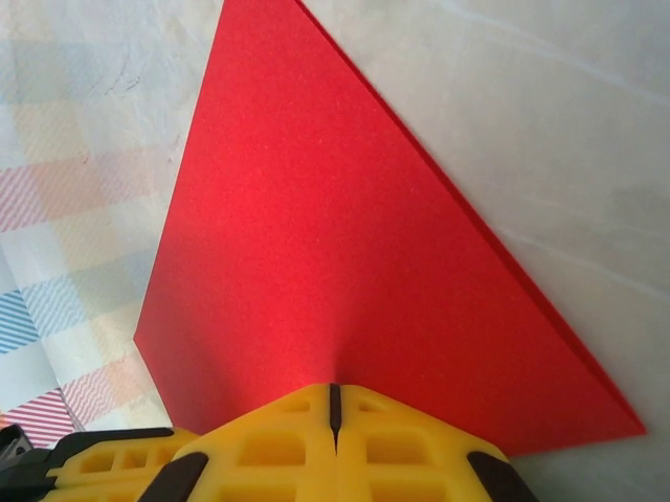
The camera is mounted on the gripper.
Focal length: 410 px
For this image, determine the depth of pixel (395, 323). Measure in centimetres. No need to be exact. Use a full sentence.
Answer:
Pixel (395, 323) sits 7 centimetres from the camera.
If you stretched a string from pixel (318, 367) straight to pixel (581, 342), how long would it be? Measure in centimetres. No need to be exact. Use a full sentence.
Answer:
The distance separating pixel (318, 367) and pixel (581, 342) is roughly 6 centimetres.
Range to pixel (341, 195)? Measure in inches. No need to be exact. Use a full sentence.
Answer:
The z-distance from the camera to pixel (341, 195) is 3 inches.
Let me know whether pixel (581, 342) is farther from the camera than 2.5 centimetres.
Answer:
Yes
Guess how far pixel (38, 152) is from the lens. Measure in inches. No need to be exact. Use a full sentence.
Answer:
From the viewpoint of this photo, pixel (38, 152) is 9 inches away.
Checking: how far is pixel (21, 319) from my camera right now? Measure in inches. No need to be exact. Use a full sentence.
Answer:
The distance from the camera to pixel (21, 319) is 24 inches.
